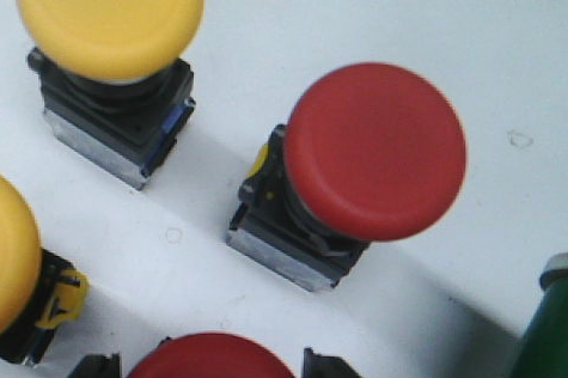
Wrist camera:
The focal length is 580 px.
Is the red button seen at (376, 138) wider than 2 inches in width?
no
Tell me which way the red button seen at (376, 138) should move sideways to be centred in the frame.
left
